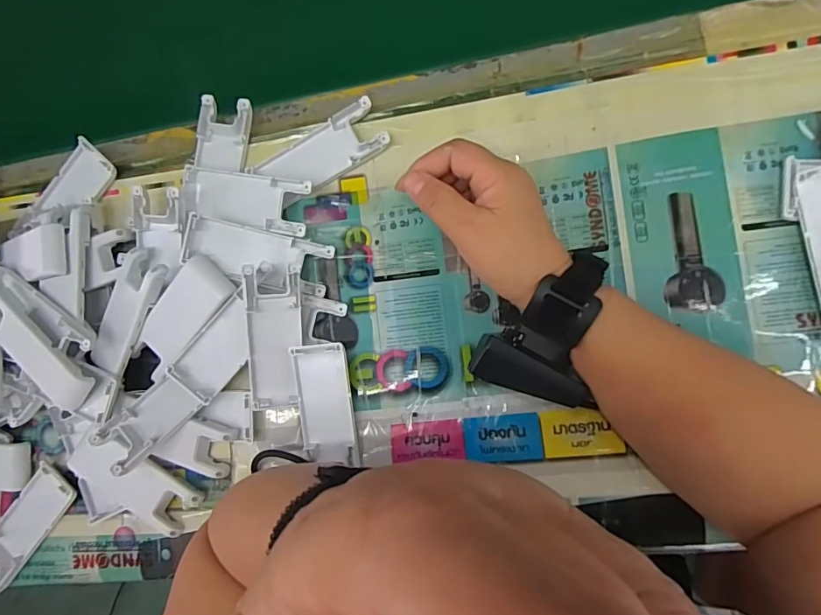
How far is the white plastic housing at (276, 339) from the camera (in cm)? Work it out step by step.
Edges: (252, 269), (263, 410)
Actual size ~ 9.9 cm
Size in pixels = sqrt((263 - 252)**2 + (410 - 269)**2) = 141 px
Focal length ~ 490 px
Depth = focal length * actual size / size in pixels = 490 * 9.9 / 141 = 34.4 cm
